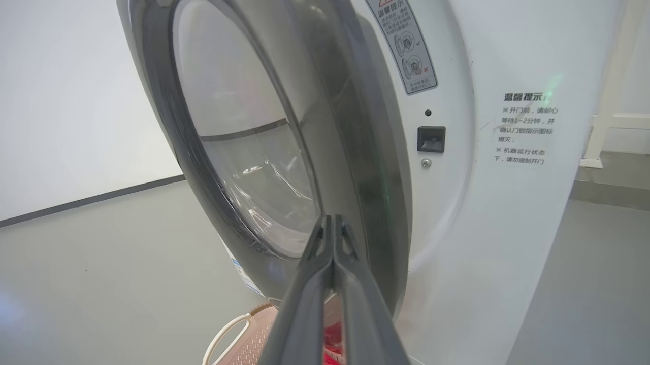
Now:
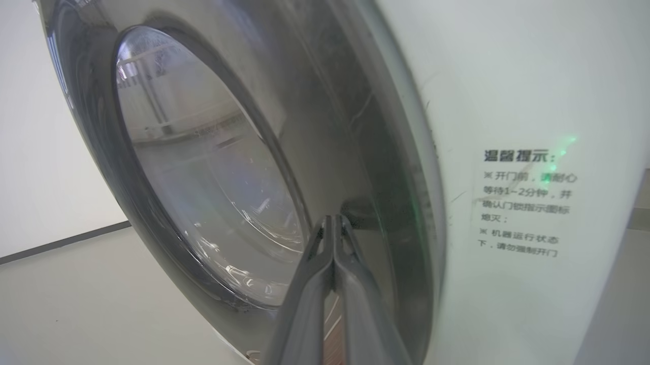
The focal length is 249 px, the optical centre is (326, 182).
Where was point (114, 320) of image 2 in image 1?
[154, 260]
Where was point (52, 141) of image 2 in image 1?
[84, 100]
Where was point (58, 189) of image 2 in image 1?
[90, 146]
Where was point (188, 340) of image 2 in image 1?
[224, 277]
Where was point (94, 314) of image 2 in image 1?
[135, 256]
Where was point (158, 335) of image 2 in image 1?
[196, 273]
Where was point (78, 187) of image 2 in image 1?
[109, 145]
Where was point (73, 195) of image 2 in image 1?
[104, 153]
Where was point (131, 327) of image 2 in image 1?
[170, 266]
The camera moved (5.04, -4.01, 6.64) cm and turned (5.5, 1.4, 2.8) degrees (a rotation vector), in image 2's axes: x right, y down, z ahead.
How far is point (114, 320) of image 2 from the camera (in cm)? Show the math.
Match in image 1: (154, 260)
Lens distortion: too large to triangulate
Depth ≈ 69.9 cm
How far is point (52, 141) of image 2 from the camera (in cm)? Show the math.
Match in image 1: (84, 100)
Lens distortion: too large to triangulate
Depth ≈ 104.3 cm
